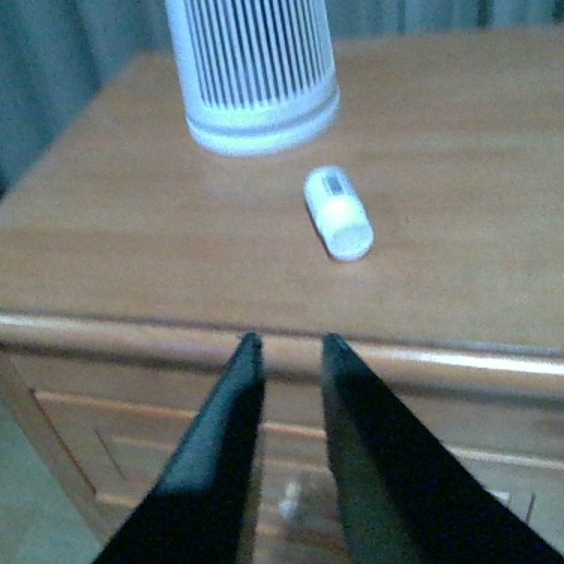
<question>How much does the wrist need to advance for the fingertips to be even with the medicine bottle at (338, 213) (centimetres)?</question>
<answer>24.2 centimetres</answer>
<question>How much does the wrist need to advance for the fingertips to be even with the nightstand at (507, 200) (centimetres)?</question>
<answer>27.6 centimetres</answer>
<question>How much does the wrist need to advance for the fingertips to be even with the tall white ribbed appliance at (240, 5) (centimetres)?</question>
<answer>38.1 centimetres</answer>
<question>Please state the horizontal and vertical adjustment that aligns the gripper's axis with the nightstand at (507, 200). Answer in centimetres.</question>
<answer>right: 17.1 centimetres; down: 11.7 centimetres</answer>
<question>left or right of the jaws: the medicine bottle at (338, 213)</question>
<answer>right</answer>
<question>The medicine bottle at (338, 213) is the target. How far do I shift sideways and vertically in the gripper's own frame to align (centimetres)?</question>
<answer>right: 5.2 centimetres; down: 10.9 centimetres</answer>
